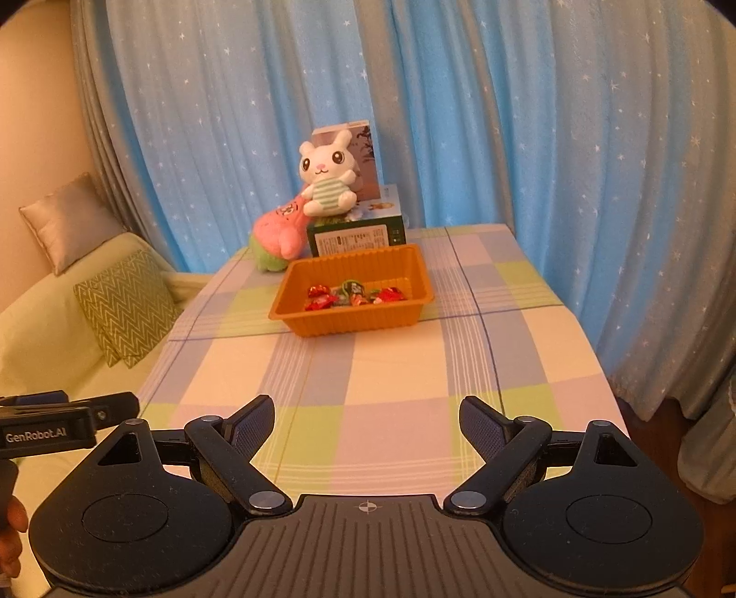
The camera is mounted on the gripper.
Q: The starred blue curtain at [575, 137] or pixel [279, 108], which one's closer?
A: the starred blue curtain at [575, 137]
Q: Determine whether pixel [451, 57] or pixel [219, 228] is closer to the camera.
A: pixel [451, 57]
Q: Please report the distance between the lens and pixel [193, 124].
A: ~1.043 metres
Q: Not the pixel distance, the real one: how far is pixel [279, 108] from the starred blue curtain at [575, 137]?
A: ~0.884 metres
